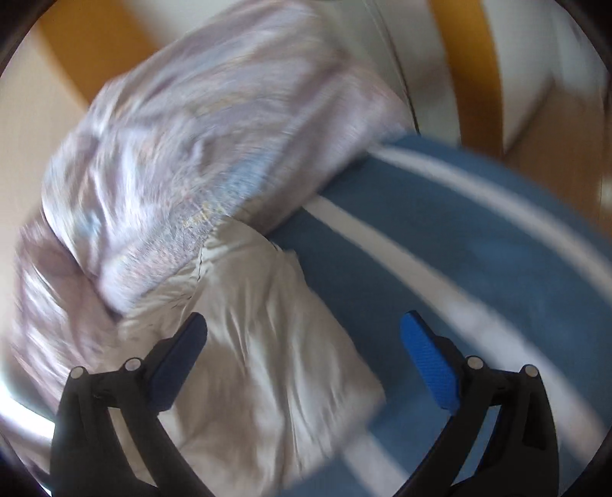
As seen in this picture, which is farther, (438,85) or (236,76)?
(438,85)

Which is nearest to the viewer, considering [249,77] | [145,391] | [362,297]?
[145,391]

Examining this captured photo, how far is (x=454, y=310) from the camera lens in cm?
12.9

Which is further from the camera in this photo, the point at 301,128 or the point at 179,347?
the point at 301,128

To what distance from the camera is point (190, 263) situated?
24.8cm

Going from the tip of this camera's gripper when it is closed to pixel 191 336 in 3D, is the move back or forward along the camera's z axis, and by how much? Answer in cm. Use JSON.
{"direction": "back", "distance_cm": 4.1}

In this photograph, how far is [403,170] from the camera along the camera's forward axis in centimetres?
22.5

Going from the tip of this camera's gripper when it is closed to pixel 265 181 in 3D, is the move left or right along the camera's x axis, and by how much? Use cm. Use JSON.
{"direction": "left", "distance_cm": 4.4}

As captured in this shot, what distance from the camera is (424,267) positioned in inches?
6.20

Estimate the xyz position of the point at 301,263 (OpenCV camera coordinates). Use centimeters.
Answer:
(-0.3, 1.2, 21.7)

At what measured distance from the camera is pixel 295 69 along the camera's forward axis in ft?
0.71

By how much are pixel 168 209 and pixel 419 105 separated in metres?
1.09

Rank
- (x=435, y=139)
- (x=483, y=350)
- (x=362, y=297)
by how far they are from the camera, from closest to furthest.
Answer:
1. (x=483, y=350)
2. (x=362, y=297)
3. (x=435, y=139)

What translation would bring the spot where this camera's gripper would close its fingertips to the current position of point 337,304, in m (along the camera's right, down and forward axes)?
(0.024, 0.005, 0.047)

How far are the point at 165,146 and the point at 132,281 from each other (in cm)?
16.7

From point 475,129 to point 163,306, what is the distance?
4.812ft

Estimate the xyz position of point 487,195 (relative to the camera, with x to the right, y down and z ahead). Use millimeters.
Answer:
(163, -48, 159)

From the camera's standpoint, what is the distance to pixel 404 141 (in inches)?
9.99

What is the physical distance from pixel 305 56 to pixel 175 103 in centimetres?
16.6

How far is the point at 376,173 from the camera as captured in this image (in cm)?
24.2

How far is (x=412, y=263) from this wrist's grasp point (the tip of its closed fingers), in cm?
9.1

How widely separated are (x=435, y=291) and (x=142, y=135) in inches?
11.67

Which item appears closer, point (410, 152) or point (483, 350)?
point (483, 350)

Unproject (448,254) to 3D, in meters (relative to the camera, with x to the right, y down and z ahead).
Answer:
(0.108, 0.003, 0.153)

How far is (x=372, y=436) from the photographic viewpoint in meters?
0.11

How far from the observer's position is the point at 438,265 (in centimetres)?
15.3

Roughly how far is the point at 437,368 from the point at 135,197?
0.27 meters
